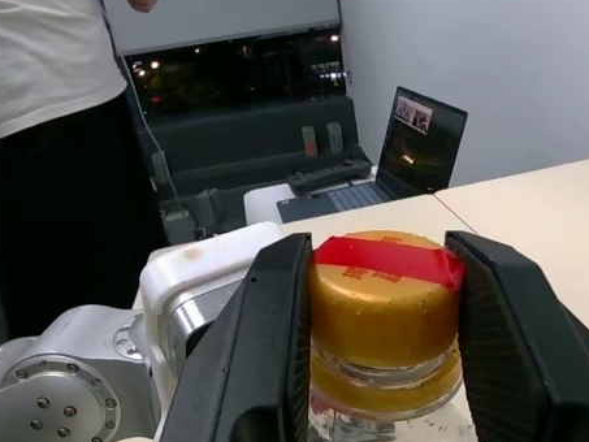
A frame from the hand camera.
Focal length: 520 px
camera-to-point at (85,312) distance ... 26 cm.
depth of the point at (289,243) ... 9 cm.
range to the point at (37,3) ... 77 cm.
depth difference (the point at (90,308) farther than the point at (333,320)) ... 18 cm.
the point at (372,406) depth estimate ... 9 cm.
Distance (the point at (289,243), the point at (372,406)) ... 3 cm.
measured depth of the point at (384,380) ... 9 cm.
